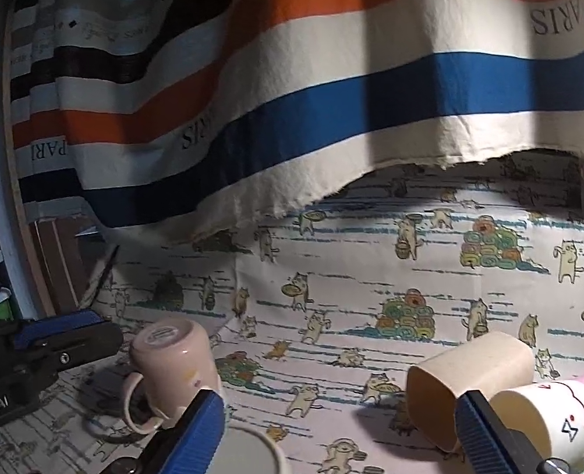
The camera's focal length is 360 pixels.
Give me the range from the camera to point (538, 376). In inches, please. 11.9 in
From the camera's point of view, which is nearer: point (308, 296) or point (375, 13)? point (375, 13)
Out of point (199, 224) and point (135, 199), which is closer in? point (199, 224)
What depth would a depth sensor at the camera report for point (117, 234)? In inches, please. 20.7 in
What's the distance from my viewpoint to point (338, 473)? In inches, please. 9.3 in
Next, the distance between point (117, 234) and point (135, 199). In inches, please. 2.5 in
Find the real distance, not the image one, between point (308, 296) and point (199, 224). In inches, please. 6.9 in
What is the distance between point (375, 13) and point (338, 473), measured point to point? In inches, please. 17.5 in
